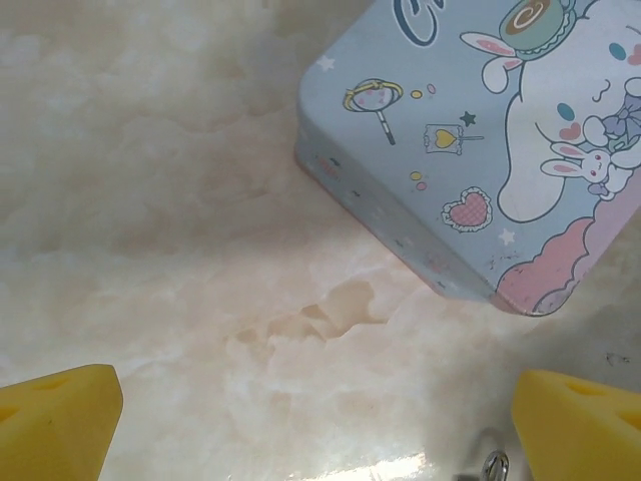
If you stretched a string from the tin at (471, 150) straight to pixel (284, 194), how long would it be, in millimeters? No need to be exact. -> 101
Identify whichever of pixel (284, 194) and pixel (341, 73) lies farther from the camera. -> pixel (284, 194)
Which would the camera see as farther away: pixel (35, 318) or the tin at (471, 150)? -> pixel (35, 318)
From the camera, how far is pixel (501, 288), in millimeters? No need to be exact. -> 141
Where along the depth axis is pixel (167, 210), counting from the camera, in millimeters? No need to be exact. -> 206
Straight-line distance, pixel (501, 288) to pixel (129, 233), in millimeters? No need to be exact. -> 176
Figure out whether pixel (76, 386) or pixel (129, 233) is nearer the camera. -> pixel (76, 386)
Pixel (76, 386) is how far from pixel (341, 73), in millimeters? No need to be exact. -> 124
